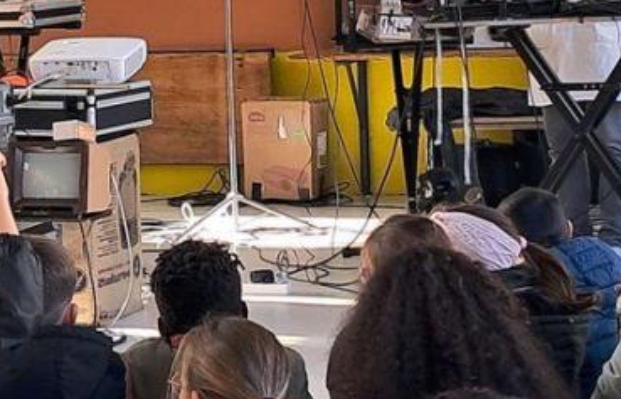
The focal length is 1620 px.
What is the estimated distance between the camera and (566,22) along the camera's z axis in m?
4.82

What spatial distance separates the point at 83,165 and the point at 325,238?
209cm

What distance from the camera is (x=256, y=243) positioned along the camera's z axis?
6751 millimetres

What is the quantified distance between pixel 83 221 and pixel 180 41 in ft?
12.0

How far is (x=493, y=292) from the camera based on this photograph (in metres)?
2.25

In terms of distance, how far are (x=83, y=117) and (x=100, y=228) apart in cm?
36

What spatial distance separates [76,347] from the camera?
278cm

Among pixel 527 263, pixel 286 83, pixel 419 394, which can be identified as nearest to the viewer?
pixel 419 394

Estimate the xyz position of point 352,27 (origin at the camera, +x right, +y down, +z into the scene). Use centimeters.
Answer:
(19, -77, 723)

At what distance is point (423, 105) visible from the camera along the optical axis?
6.65m

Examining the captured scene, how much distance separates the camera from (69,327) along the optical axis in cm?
282

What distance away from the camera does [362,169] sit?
8156 mm

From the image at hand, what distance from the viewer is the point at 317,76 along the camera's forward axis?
8.31 meters

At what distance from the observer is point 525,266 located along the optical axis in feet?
9.63

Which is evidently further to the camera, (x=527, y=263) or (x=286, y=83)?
(x=286, y=83)

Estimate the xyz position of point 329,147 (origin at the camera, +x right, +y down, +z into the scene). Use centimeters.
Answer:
(9, -26, 816)

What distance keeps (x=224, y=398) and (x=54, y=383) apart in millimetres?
654

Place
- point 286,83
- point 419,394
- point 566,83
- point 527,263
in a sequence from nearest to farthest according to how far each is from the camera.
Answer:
point 419,394, point 527,263, point 566,83, point 286,83

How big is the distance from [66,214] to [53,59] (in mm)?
591

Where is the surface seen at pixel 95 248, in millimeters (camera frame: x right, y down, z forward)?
(-678, 154, 5098)

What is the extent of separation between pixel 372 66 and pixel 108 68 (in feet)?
9.95

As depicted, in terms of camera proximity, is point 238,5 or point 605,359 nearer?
point 605,359

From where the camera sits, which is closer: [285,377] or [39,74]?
[285,377]
